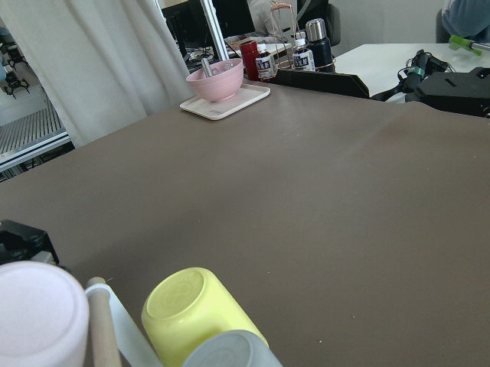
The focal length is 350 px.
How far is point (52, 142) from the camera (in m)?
1.720
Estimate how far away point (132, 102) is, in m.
1.828
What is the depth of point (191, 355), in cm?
19.3
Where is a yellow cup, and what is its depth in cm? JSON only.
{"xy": [189, 307], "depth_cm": 21.5}
